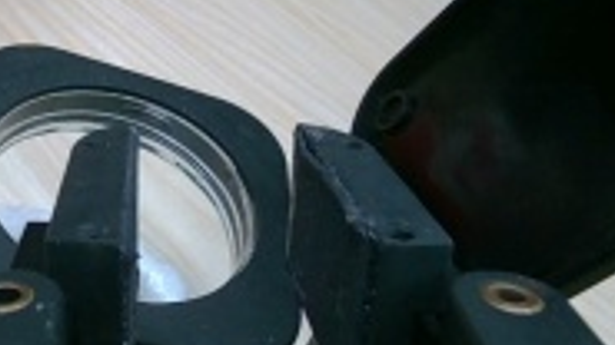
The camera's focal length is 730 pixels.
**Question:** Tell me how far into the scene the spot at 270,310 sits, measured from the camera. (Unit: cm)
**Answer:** Estimated at 13.5 cm.

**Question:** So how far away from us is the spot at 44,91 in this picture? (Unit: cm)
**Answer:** Roughly 14.9 cm from the viewpoint.

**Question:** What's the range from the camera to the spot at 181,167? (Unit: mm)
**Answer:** It's roughly 171 mm from the lens.

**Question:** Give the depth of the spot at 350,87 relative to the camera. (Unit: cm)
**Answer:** 37.5 cm, roughly.

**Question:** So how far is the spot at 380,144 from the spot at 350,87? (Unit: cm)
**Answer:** Just about 21.3 cm.

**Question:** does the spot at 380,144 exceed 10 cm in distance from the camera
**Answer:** Yes

